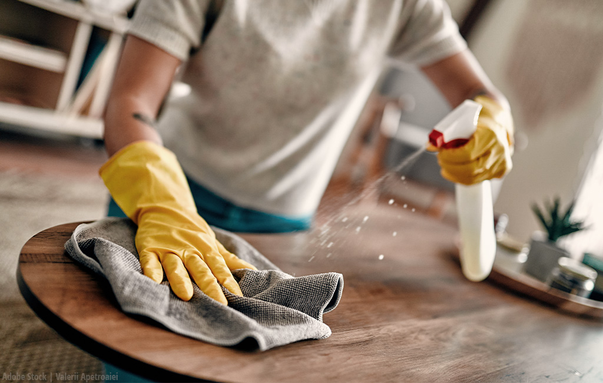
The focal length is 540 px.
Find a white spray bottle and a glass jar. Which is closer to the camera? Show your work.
White spray bottle: at (469, 196), depth: about 80.7 cm
Glass jar: at (573, 277), depth: about 95.9 cm
Depths: 80.7 < 95.9
Answer: white spray bottle
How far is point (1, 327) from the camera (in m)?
1.073
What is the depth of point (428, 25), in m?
0.999
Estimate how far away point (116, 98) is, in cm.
77.2
